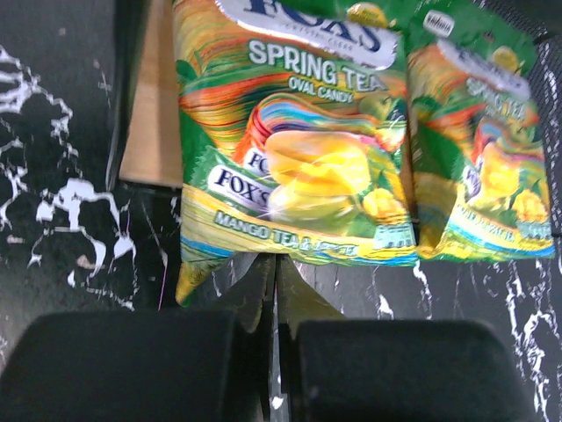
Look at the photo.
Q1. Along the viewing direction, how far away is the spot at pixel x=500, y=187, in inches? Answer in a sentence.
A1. The spot at pixel x=500, y=187 appears at a camera distance of 8.3 in.

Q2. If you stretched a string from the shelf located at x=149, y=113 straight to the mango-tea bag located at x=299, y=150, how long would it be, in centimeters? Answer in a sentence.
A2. The straight-line distance between the shelf located at x=149, y=113 and the mango-tea bag located at x=299, y=150 is 6.5 cm.

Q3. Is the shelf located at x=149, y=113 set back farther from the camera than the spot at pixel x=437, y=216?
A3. Nope

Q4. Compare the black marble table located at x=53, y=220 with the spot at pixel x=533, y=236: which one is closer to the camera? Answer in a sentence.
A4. Measured from the camera, the closer of the black marble table located at x=53, y=220 and the spot at pixel x=533, y=236 is the black marble table located at x=53, y=220.

